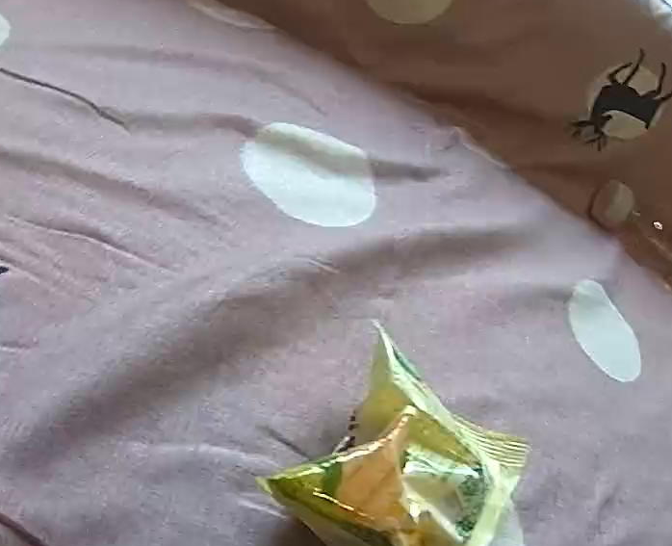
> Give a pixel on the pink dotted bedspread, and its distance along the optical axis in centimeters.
<132, 179>, 22.8 cm
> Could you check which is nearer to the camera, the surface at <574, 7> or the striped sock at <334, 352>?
Striped sock not found.
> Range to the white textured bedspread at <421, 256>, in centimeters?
Not in frame.
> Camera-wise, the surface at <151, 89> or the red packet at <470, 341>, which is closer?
Red packet not visible.
